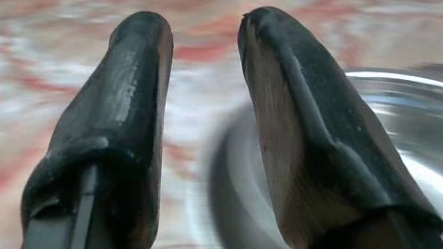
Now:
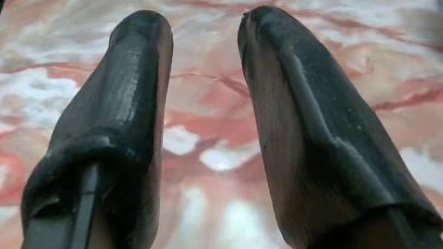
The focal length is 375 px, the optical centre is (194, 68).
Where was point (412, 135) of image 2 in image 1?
out of view
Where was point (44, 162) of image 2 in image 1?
on the gripper
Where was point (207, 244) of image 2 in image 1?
out of view
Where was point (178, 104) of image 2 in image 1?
out of view
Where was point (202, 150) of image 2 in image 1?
out of view
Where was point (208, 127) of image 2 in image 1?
out of view
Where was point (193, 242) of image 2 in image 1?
out of view
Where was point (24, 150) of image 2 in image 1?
out of view
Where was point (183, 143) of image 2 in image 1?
out of view
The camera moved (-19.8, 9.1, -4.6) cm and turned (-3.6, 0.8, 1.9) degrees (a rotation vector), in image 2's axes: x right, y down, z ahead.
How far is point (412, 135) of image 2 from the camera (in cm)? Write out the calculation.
Match in image 1: out of view, so can't triangulate
Depth by eye ≈ 21.8 cm
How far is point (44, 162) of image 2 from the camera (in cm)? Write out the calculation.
Match in image 1: it moves with the camera, so can't triangulate
Depth by eye ≈ 6.9 cm
